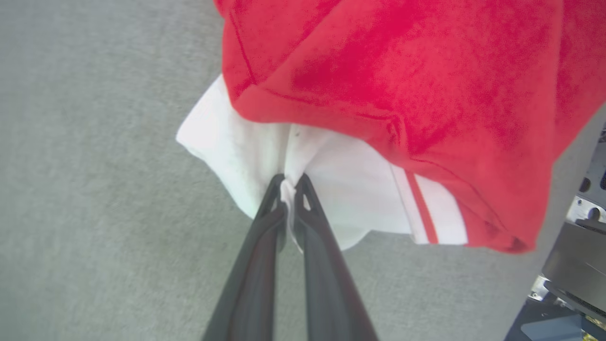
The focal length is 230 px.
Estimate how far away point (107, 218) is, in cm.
12.9
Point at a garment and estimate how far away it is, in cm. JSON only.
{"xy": [251, 150], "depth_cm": 11.4}
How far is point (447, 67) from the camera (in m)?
0.119
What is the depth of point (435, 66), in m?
0.119
